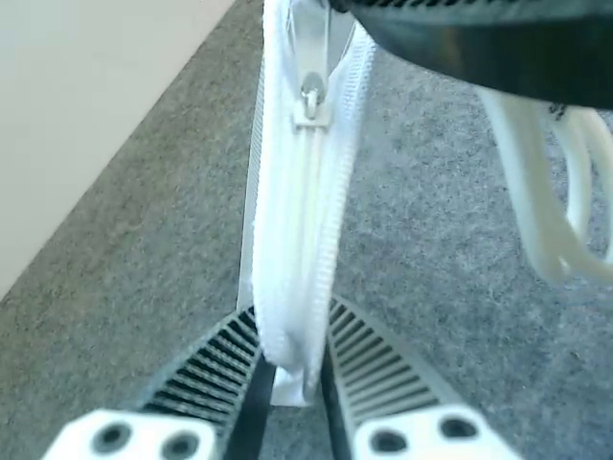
(1) Given the spot at (x=495, y=246) and the spot at (x=398, y=176), return the one farther from the camera. Tell me briefly.
Solution: I'd go with the spot at (x=398, y=176).
(2) How far off is the spot at (x=110, y=345) from the spot at (x=125, y=134)? Tell me briefly.
Solution: 24.6 centimeters
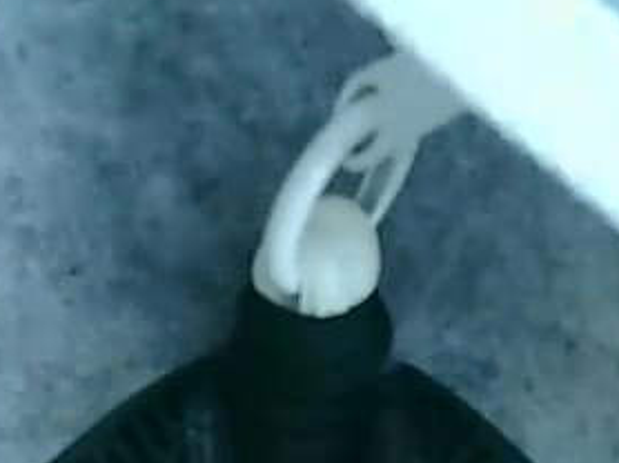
(3) How far off is the spot at (x=94, y=65) from the spot at (x=266, y=16)? Tell me briefly.
Solution: 2.1 centimeters
